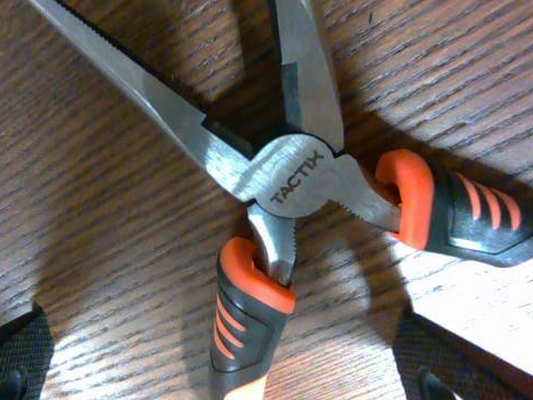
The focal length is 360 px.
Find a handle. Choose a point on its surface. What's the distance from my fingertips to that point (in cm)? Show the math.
Where the fingertips would meet: pixel (221, 331), depth ≈ 9.5 cm
Handle: pixel (255, 303), depth ≈ 7.2 cm
Forward = object depth − fingertip depth = 7.2 − 9.5 = -2.3 cm
Right of the fingertips ≈ 0.7 cm
Down from the fingertips ≈ -1.4 cm
Straight-line distance = √(forward² + right² + down²) = √((-2.3)² + 0.7² + (-1.4)²) = 2.8 cm
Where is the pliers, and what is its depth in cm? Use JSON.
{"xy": [449, 216], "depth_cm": 6.5}
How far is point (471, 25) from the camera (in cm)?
6.7
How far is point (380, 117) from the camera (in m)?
0.07
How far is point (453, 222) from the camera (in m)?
0.07
